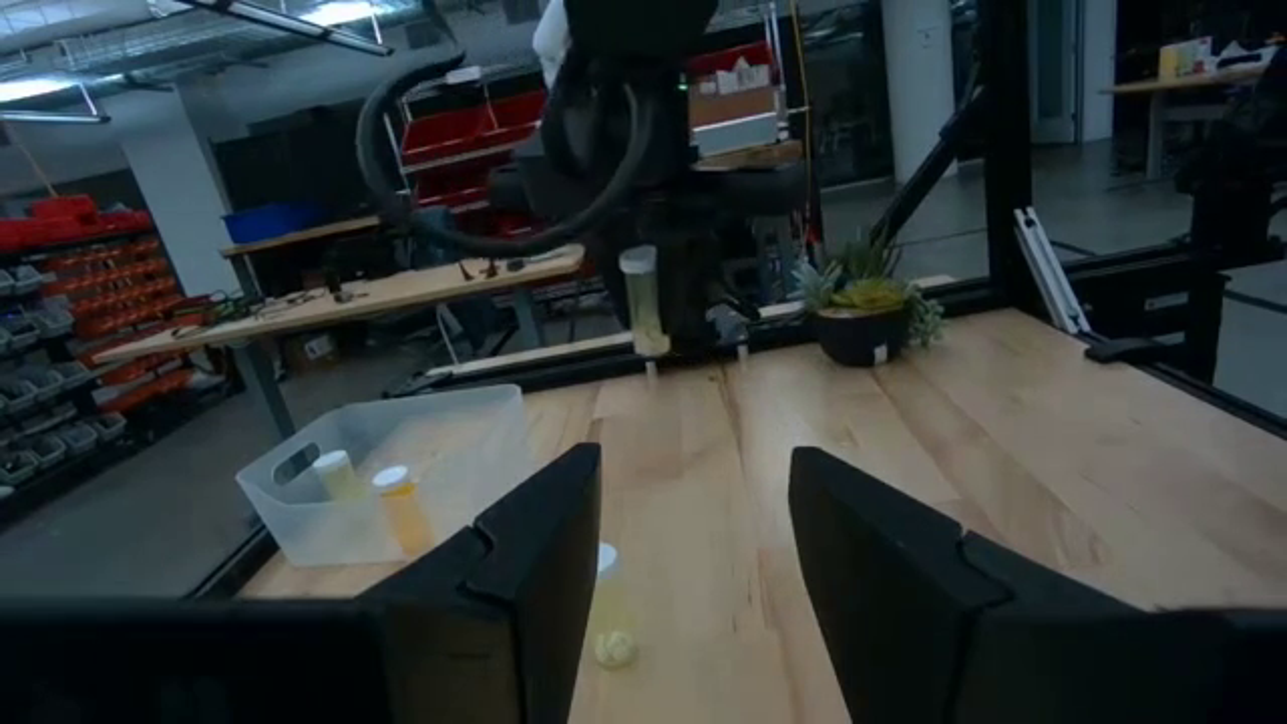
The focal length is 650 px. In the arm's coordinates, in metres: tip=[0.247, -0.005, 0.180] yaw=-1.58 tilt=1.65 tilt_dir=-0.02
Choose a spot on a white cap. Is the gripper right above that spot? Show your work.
White cap: pixel (391, 475)
Going straight down, the gripper lands: below the picture
Offset right in the picture ≈ -0.222 m
Offset up in the picture ≈ 0.330 m
Picture right, in the arm's axes = (cos(yaw), sin(yaw)) = (cos(-1.58), sin(-1.58)) = (-0.009, -1.000)
Picture up, in the arm's axes = (-sin(yaw), cos(yaw)) = (1.000, -0.009)
Move = offset right × picture right + offset up × picture up = -0.222 × (-0.009, -1.000) + 0.330 × (1.000, -0.009) = (0.332, 0.219) m
Target = tip + move = (0.247, -0.005) + (0.332, 0.219) = (0.579, 0.214) m
Distance to move = √(0.332² + 0.219²) = 0.398 m
Lined up (within 0.02 m)? 0.398 ≥ 0.02, so no
